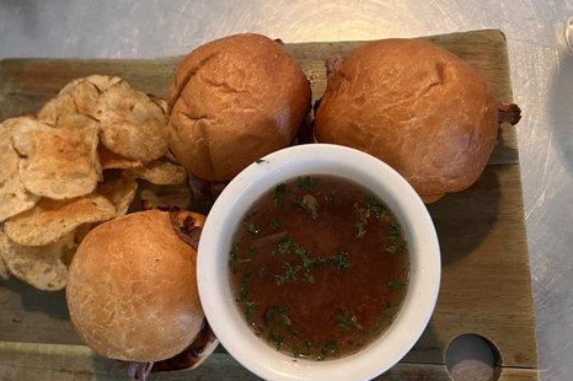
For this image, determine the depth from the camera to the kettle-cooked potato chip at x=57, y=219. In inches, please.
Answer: approximately 18.9 inches
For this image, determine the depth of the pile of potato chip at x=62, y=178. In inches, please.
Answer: approximately 19.0 inches
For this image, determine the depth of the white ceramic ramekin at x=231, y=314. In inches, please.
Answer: approximately 16.5 inches
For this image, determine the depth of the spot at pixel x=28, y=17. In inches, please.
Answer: approximately 24.1 inches
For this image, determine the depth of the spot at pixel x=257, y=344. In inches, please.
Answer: approximately 16.4 inches
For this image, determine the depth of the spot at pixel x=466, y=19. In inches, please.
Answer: approximately 22.1 inches
